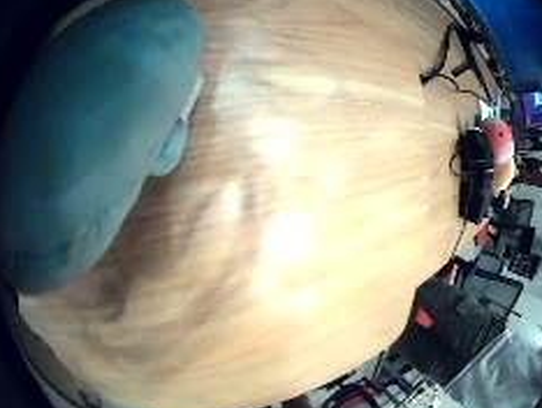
Q1. please estimate depth for the spot at pixel (290, 193)
Answer in a sentence.
A1. The spot at pixel (290, 193) has a depth from the camera of 3.9 inches.

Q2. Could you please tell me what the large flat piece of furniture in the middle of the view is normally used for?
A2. Holding things or working on

Q3. checking depth order, the spot at pixel (360, 181) or the spot at pixel (306, 68) nearer the camera? Answer in a sentence.
A3. Between the spot at pixel (360, 181) and the spot at pixel (306, 68), the lens is nearest to the spot at pixel (306, 68).

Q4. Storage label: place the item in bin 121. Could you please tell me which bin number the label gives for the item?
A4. The label says the item should go in bin 121.

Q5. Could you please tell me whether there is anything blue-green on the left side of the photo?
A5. Yes, there is a blue-green object on the left side.

Q6. how far away is the point located at (313, 209) from the camera in this shot
Answer in a sentence.
A6. The distance between the camera and the point located at (313, 209) comes out to 4.1 inches.

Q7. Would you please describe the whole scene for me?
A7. A light wood-grain tabletop fills most of the view, with bright reflections on its surface and a large, smooth blue-green object at the left. Along the right edge there are black items, a cable and something red, with a cluttered room beyond. The image is curved, as if taken through a wide-angle lens.

